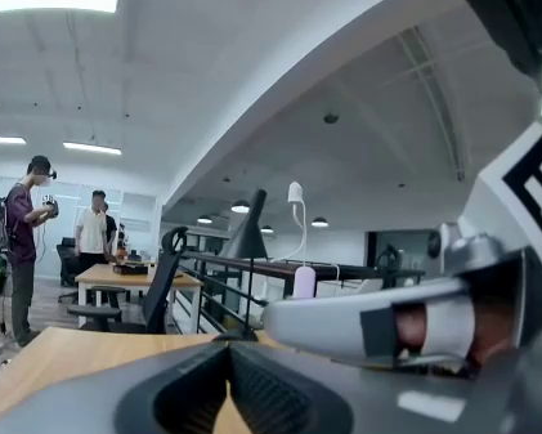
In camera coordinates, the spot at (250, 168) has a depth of 4.79 metres.
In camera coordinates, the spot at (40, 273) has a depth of 2.23 metres.
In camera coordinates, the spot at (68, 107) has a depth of 2.22 metres.
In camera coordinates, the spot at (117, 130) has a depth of 3.29 metres.
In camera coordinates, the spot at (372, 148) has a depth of 3.89 metres.
